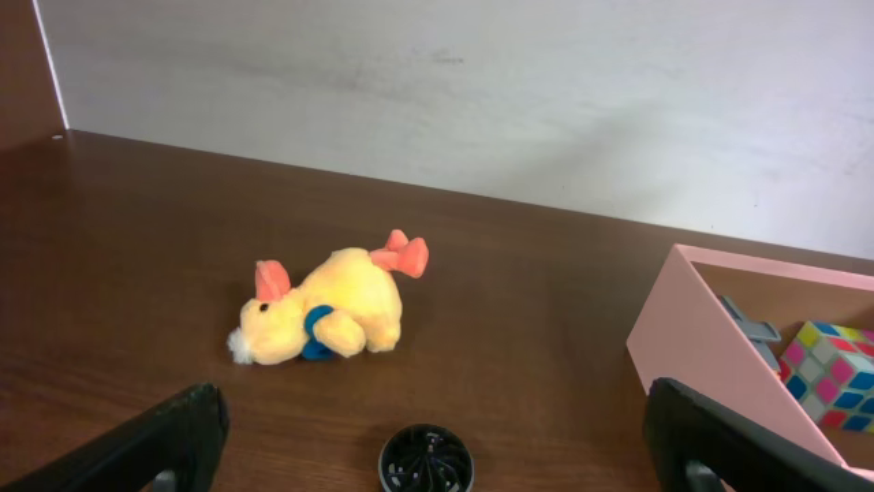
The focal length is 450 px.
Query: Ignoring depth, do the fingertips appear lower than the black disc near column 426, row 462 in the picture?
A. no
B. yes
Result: A. no
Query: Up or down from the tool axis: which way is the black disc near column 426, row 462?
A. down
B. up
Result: A. down
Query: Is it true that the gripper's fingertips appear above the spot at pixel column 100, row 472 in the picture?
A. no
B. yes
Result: B. yes
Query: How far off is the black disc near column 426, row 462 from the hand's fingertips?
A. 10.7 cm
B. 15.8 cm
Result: B. 15.8 cm
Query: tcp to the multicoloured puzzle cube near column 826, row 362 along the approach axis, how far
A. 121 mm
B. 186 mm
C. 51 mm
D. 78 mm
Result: B. 186 mm
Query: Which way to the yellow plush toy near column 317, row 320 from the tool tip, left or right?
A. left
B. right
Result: A. left
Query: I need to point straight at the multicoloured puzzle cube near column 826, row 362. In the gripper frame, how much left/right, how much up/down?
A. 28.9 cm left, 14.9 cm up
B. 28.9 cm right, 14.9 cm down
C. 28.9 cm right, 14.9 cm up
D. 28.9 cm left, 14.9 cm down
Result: B. 28.9 cm right, 14.9 cm down
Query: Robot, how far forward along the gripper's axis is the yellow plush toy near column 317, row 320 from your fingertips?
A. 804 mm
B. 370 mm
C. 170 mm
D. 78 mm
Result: C. 170 mm
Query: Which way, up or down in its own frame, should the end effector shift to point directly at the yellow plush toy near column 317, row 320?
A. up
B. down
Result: B. down
